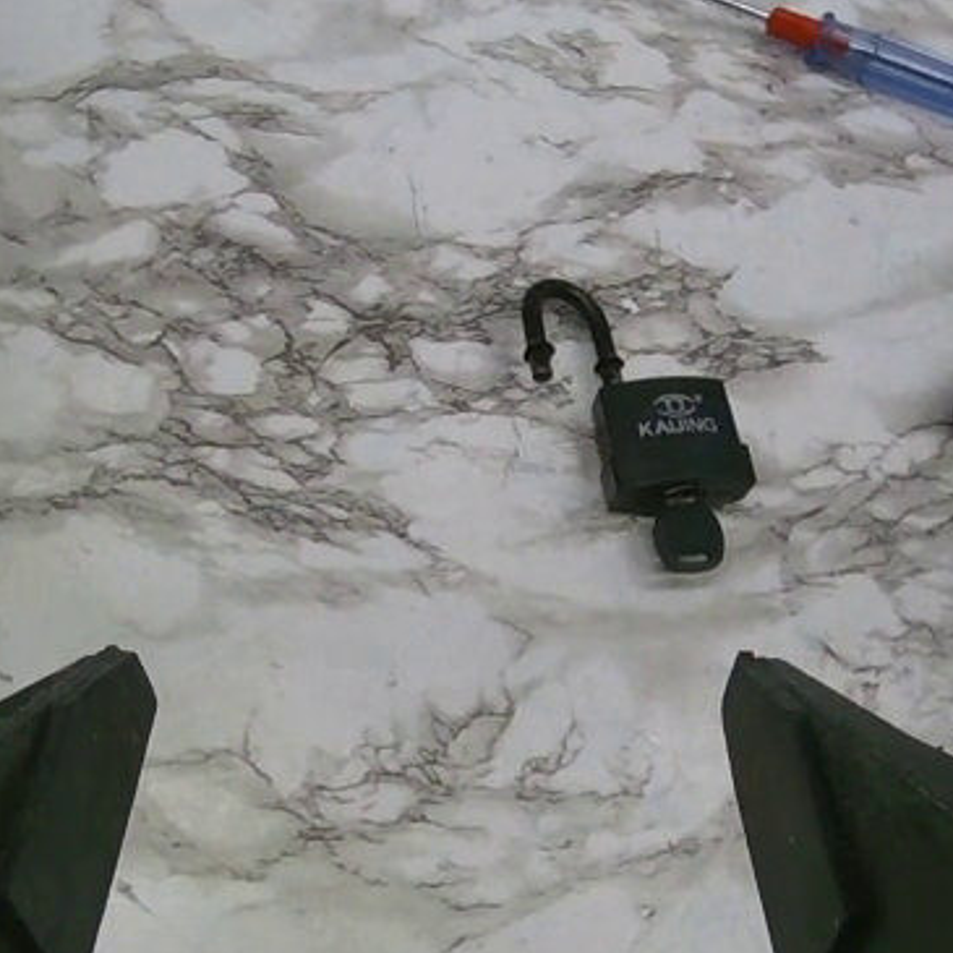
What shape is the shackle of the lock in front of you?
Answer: The shackle is curved like an upside-down U or a hook.
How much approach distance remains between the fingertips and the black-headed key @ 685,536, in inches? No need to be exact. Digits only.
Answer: 7
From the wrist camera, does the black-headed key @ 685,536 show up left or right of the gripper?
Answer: right
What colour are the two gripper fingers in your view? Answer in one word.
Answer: Black
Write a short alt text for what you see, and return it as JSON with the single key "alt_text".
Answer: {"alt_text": "An open padlock with a key in it on a marble-patterned surface, with part of a screwdriver-like tool at the top right."}
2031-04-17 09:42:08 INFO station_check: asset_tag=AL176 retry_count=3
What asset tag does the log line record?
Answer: The asset tag in the log line is AL176.
